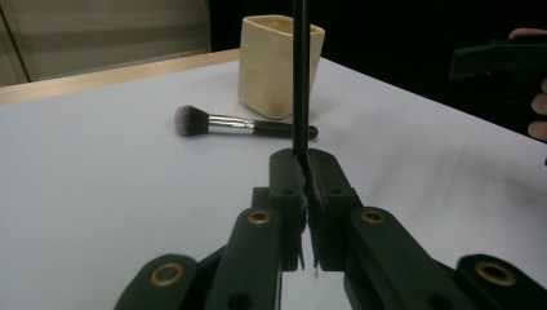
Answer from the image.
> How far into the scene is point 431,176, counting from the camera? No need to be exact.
Around 32 cm.
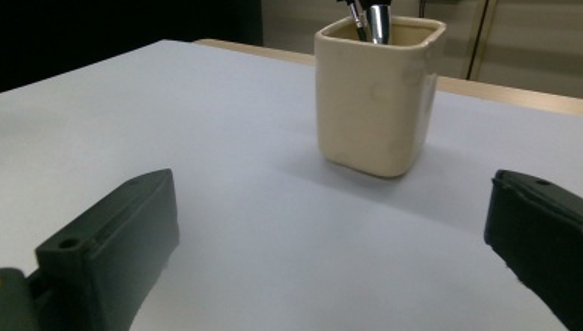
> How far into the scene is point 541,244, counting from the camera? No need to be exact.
Around 7 cm.
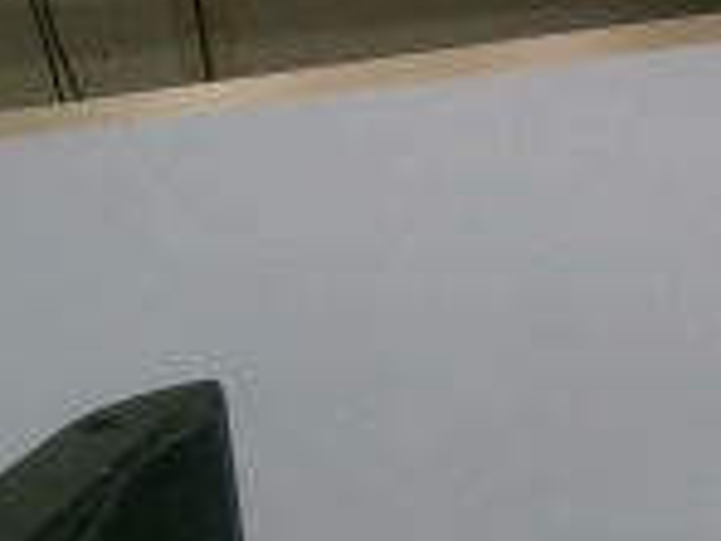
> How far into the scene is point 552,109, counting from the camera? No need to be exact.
Around 45 cm.
